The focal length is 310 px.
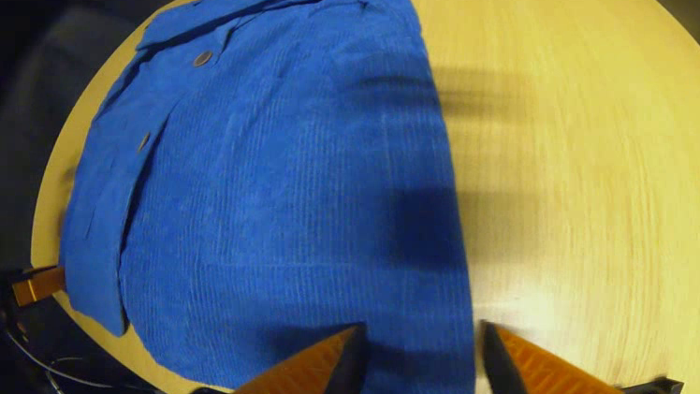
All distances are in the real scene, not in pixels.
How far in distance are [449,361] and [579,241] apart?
0.10 meters

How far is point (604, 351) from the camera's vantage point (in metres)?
0.10

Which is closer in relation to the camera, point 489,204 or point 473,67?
point 489,204

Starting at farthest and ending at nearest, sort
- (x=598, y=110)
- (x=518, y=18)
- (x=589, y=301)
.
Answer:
(x=518, y=18), (x=598, y=110), (x=589, y=301)

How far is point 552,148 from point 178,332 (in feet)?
0.90

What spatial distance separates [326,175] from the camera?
0.547ft

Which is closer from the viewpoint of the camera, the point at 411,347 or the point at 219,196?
the point at 411,347

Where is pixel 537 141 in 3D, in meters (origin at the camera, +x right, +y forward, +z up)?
(0.107, 0.148, 0.040)

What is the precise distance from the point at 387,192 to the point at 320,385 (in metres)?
0.11

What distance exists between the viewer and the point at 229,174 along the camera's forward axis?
0.19 m

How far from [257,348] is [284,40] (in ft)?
0.84

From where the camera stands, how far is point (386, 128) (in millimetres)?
166

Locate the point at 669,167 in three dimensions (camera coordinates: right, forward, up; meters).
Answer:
(0.212, 0.115, 0.032)

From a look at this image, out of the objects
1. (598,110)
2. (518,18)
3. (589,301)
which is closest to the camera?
(589,301)

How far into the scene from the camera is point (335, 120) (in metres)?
0.18

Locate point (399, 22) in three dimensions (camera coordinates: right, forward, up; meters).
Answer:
(0.028, 0.196, 0.156)

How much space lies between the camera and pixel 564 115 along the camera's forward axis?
0.15 metres

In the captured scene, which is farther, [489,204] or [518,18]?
[518,18]

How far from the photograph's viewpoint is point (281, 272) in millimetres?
155

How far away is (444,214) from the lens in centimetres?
14.4

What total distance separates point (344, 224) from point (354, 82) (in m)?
0.10

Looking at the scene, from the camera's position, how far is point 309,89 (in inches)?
7.54

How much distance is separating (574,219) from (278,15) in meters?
0.33
